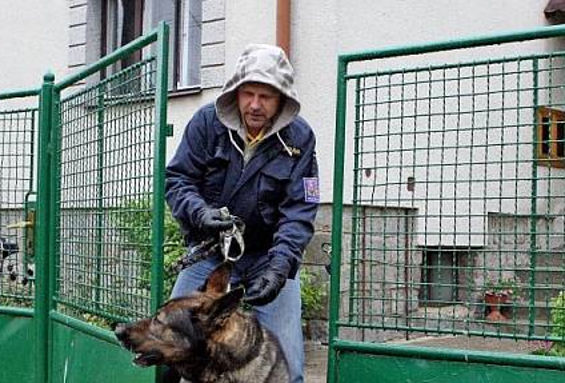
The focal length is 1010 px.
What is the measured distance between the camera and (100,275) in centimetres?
516

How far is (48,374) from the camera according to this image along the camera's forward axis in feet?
19.5

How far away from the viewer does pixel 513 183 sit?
4.52 m

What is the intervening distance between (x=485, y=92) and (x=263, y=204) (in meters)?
1.09

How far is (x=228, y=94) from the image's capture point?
14.6 ft

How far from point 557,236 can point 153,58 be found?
193 centimetres

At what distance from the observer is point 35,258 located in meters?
6.10

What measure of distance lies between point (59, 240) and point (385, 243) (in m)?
2.10

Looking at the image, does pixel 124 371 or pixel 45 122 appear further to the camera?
pixel 45 122

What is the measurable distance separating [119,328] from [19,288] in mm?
2788

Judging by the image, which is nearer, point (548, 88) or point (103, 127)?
point (548, 88)

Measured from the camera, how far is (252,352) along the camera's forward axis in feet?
13.1

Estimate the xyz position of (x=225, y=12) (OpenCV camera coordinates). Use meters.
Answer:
(-0.59, -1.87, 10.79)

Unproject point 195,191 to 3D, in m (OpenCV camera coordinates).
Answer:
(-0.38, 0.00, 4.47)

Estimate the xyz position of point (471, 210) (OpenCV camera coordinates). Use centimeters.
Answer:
(84, 8, 444)

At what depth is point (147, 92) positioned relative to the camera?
4667 mm

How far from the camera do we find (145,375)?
424cm

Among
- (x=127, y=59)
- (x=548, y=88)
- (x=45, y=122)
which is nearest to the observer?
(x=548, y=88)

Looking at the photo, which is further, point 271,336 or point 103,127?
point 103,127

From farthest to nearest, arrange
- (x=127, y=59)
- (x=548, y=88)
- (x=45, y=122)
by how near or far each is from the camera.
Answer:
(x=45, y=122) → (x=127, y=59) → (x=548, y=88)

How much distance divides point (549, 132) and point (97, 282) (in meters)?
2.38

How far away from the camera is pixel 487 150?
4.38 metres

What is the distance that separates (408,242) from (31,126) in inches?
110
